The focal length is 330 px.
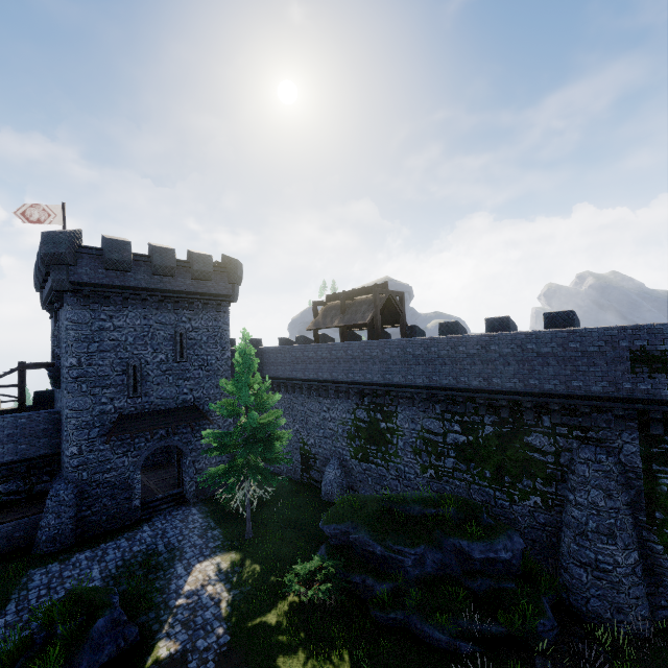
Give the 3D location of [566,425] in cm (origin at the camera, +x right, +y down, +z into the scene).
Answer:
(944, 371, 1357)

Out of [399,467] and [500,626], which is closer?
[500,626]

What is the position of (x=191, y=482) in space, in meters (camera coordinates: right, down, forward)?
(-9.69, 10.12, 22.72)

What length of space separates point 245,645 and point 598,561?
487 inches

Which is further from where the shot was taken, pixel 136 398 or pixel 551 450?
pixel 136 398

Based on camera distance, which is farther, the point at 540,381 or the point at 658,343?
the point at 540,381

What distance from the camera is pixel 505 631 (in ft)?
35.6

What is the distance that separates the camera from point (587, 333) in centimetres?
1267

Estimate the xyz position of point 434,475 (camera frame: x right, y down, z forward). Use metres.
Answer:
(5.37, 7.54, 17.81)

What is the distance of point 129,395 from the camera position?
2061 cm

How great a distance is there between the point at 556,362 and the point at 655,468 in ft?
15.0

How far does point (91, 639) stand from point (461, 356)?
16904 millimetres

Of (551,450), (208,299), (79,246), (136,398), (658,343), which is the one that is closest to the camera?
(658,343)

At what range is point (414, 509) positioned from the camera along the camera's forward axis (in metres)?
14.2

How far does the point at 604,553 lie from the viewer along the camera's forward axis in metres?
11.6

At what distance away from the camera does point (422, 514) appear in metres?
13.9

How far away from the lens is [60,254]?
18.2 m

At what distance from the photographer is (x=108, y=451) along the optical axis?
778 inches

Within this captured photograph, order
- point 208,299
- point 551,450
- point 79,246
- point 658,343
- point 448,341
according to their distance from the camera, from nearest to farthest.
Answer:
point 658,343 < point 551,450 < point 448,341 < point 79,246 < point 208,299

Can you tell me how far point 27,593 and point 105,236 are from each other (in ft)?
58.0

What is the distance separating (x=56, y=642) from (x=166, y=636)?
10.5 feet

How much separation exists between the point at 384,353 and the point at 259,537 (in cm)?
1198

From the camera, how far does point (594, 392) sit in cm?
1252
